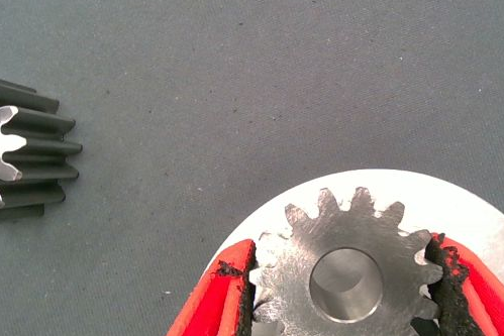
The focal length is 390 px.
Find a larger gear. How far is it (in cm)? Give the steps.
Position in the image: (320, 289)
Edge pixels: (254, 274), (421, 294)
Apparent size = sqrt((421 - 254)^2 + (294 - 274)^2) = 168 px
Actual size ≈ 3.5 cm
Distance = focal length * actual size / apparent size = 390 * 3.5 / 168 = 8.1 cm
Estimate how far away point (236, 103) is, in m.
0.144
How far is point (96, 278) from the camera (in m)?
0.142
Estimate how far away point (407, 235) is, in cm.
8.2
